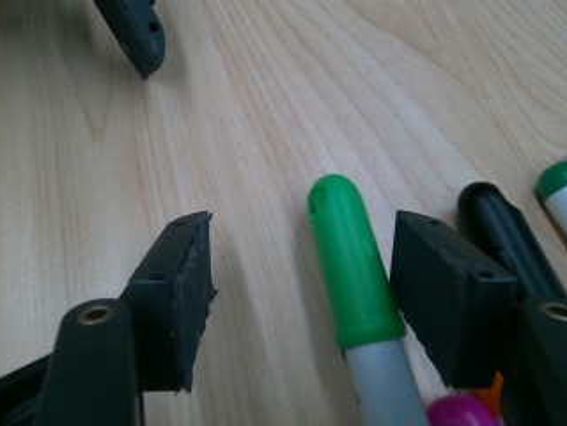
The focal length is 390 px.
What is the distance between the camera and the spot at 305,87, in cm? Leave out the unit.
14.2
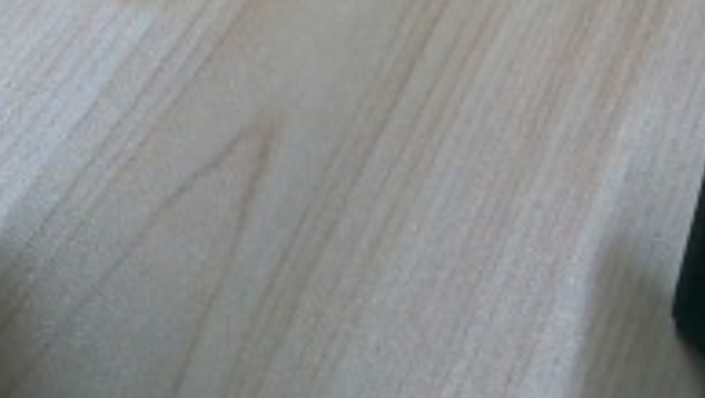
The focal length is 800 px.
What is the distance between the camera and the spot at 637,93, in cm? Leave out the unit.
11.5
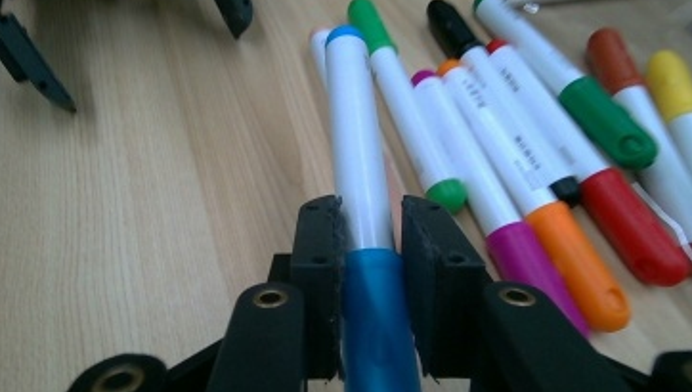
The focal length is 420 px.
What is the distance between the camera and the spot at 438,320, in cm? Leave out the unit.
7.6
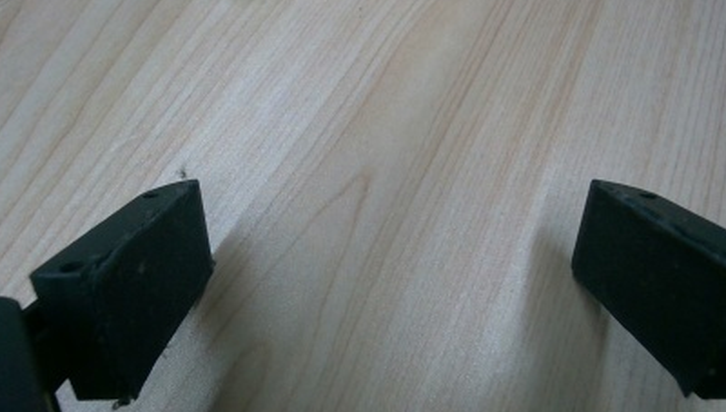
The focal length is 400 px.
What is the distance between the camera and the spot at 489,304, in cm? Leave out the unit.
9.4
